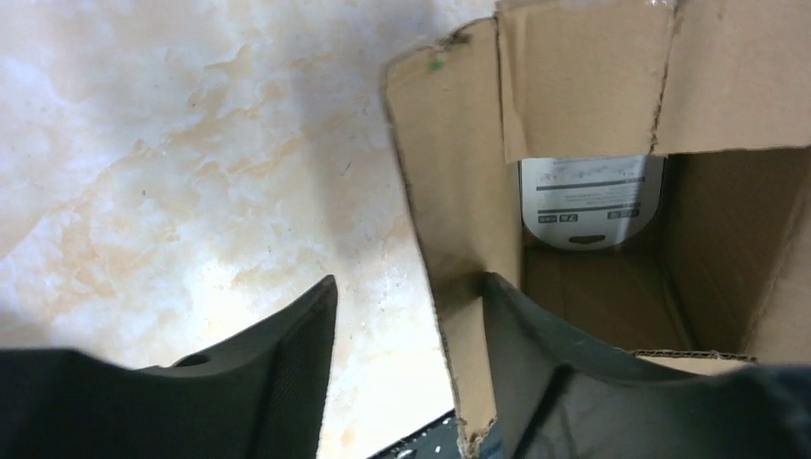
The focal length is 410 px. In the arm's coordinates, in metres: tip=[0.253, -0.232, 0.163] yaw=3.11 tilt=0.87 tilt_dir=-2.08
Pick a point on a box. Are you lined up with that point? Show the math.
Box: at (567, 78)
Spot straight below the gripper: (412, 283)
Gap right in the picture ≈ 0.031 m
Gap up in the picture ≈ 0.068 m
Picture right, in the arm's axes = (cos(yaw), sin(yaw)) = (cos(3.11), sin(3.11)) = (-1.000, 0.032)
Picture up, in the arm's axes = (-sin(yaw), cos(yaw)) = (-0.032, -1.000)
Move = gap right · picture right + gap up · picture up = 0.031 · (-1.000, 0.032) + 0.068 · (-0.032, -1.000) = (-0.033, -0.067) m
Target = tip + move = (0.253, -0.232) + (-0.033, -0.067) = (0.220, -0.299) m
Distance to move = √((-0.033)² + (-0.067)²) = 0.075 m
Lined up (within 0.02 m)? 0.075 ≥ 0.02, so no
